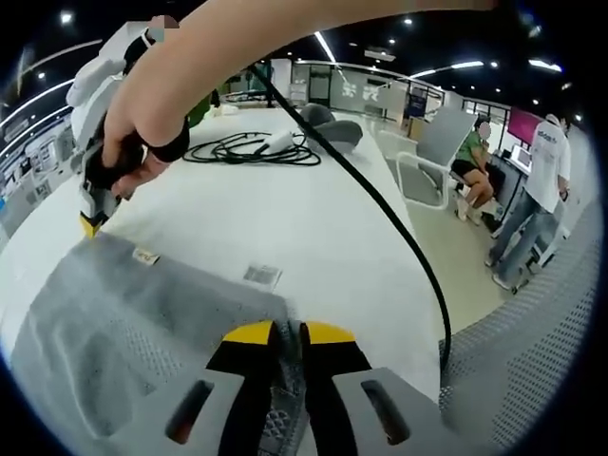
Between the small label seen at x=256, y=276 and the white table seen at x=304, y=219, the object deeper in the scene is the white table.
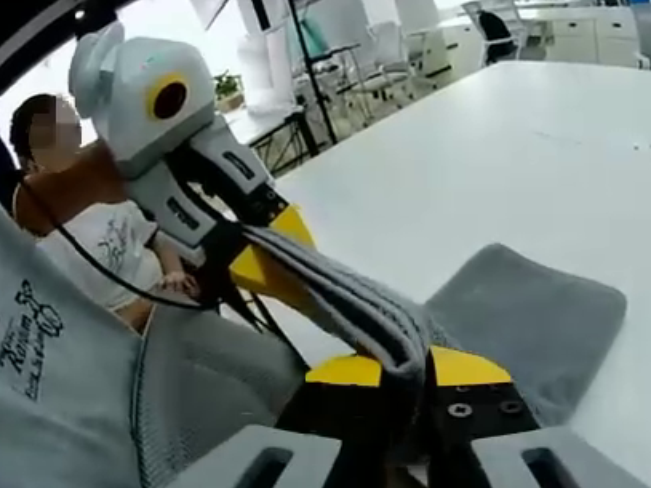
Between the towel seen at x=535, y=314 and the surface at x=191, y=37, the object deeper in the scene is the surface at x=191, y=37.
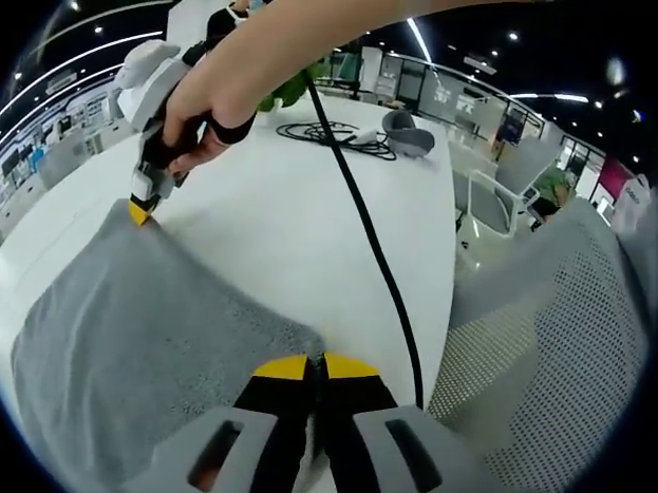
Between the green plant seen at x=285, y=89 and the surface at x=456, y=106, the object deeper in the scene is the surface at x=456, y=106.
